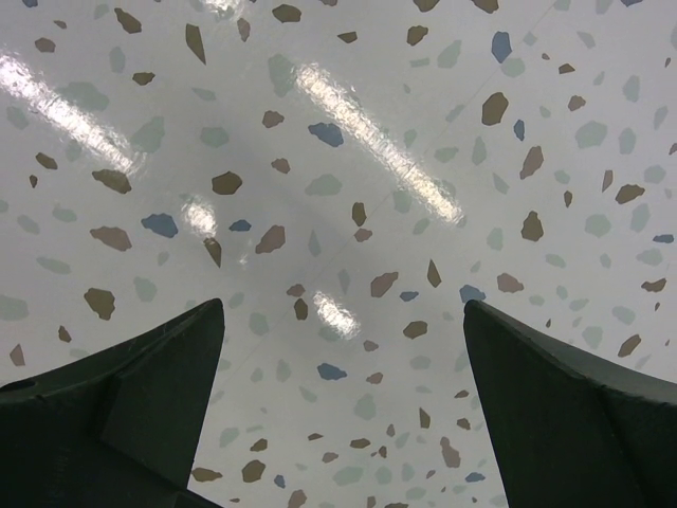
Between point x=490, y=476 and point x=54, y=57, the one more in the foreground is point x=54, y=57.
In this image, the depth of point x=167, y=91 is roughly 20.7 cm.
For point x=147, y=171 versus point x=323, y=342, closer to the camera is point x=147, y=171.
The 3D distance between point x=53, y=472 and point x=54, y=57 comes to 20.6 cm.
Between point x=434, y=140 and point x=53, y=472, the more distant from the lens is point x=434, y=140.
